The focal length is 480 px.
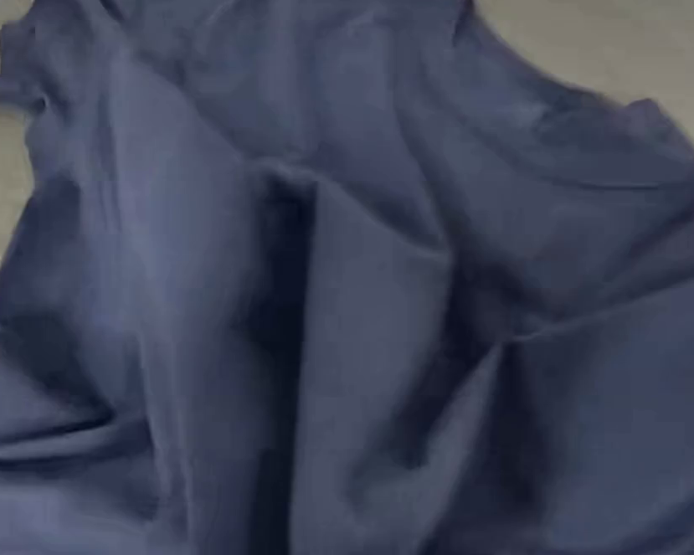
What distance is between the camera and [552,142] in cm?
21.8

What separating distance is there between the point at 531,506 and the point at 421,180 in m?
0.135

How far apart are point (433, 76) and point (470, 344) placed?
0.140 metres

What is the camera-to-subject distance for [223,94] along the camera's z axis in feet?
0.759

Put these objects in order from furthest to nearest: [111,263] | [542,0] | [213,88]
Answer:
1. [542,0]
2. [213,88]
3. [111,263]

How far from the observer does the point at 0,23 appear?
0.970ft

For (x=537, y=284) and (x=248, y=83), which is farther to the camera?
(x=248, y=83)

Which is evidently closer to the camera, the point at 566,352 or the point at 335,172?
the point at 566,352

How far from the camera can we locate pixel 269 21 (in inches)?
10.16

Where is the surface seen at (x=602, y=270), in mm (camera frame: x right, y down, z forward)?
(110, -6, 189)

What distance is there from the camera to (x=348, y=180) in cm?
20.6

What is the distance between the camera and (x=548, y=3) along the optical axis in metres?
0.271

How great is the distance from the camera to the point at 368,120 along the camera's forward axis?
221mm

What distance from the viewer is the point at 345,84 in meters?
0.232

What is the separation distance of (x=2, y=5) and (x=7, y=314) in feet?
1.118

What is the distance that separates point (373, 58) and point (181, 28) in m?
0.121

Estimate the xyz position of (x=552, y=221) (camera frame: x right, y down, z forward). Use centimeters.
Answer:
(9.0, -2.6, 19.8)

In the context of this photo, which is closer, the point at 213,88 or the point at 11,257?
the point at 11,257

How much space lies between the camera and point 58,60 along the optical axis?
25.6 cm

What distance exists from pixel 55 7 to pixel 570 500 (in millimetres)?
440

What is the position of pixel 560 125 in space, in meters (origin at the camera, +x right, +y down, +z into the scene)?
(0.110, -0.076, 0.223)

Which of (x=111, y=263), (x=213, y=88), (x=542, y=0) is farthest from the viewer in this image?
(x=542, y=0)

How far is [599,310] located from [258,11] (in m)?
0.244
